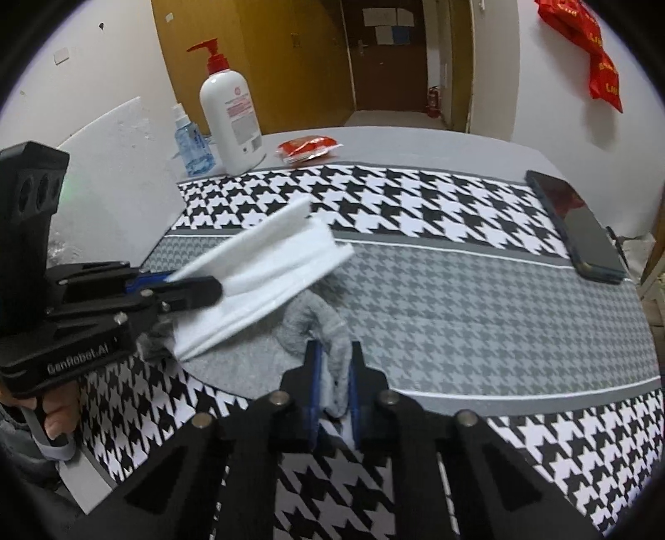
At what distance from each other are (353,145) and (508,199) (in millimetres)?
211

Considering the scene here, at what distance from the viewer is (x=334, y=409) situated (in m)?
0.11

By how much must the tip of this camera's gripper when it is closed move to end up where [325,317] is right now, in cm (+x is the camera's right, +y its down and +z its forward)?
(-0.5, -1.9, -0.4)

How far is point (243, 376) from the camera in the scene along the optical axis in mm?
127

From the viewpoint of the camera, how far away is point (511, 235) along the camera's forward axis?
172 millimetres

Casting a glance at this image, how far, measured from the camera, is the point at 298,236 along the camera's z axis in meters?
0.17

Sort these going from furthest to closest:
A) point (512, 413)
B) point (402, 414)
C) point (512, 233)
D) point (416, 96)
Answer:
point (416, 96), point (512, 233), point (512, 413), point (402, 414)

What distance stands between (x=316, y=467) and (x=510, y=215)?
0.803 feet

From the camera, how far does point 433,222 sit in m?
0.19

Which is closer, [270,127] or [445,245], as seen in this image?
[445,245]

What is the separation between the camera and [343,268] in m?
0.17

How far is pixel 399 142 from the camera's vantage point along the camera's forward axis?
30.5 cm

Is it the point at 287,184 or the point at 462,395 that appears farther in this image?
the point at 287,184

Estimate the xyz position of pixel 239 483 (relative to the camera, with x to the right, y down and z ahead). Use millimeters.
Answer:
(-22, 46, 42)

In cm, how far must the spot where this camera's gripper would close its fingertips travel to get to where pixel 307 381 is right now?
4.2

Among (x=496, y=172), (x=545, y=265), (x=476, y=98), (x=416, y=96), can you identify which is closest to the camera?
(x=545, y=265)

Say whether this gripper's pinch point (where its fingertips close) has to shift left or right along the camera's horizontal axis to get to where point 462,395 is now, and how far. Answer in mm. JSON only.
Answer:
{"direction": "right", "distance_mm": 64}

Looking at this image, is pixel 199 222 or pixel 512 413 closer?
pixel 512 413

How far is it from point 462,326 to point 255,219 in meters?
0.20

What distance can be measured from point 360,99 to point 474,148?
3.57 meters

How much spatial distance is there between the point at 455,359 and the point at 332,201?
169 mm

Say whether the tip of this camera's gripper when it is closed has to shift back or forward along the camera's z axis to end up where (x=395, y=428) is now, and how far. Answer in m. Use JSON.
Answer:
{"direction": "back", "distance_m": 0.062}

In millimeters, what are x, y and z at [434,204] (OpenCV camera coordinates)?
(90, -69, 206)

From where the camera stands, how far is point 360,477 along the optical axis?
9.1 cm

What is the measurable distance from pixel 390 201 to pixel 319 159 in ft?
0.43

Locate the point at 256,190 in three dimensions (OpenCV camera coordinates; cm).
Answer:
(-8.7, -10.5, 26.6)

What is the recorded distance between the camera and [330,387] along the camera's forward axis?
11.7cm
